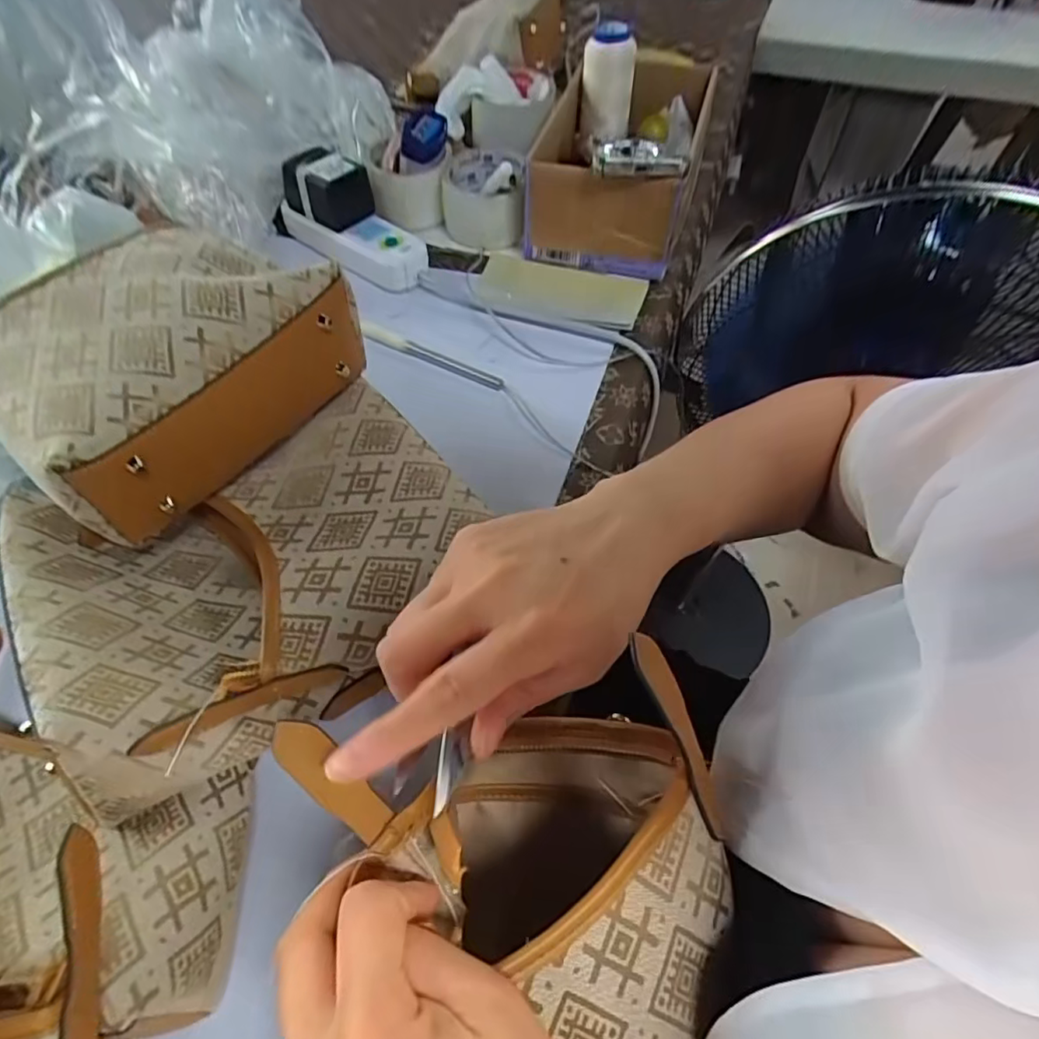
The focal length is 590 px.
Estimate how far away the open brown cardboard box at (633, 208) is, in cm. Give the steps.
Opposite edges: (643, 46), (596, 270)
Actual size: about 23.3 cm
Size in pixels = sqrt((643 - 596)^2 + (270 - 46)^2) = 229 px
Distance from the camera = focal length * actual size / size in pixels = 590 * 23.3 / 229 = 60.0 cm
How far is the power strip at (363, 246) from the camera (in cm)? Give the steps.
Opposite edges: (283, 202), (423, 273)
Actual size: about 15.6 cm
Size in pixels = sqrt((423 - 283)^2 + (273 - 202)^2) = 157 px
Distance from the camera = focal length * actual size / size in pixels = 590 * 15.6 / 157 = 58.6 cm
